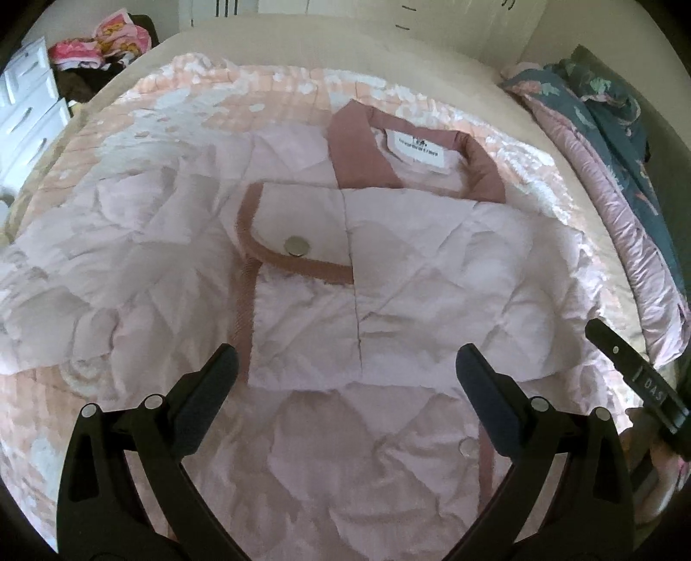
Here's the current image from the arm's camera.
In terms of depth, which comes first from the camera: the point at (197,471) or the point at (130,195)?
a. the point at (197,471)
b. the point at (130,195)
a.
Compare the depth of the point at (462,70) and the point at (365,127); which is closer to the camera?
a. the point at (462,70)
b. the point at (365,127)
b.
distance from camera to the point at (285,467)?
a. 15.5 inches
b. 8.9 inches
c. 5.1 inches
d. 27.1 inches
c.
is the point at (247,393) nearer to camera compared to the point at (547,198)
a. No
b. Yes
b.
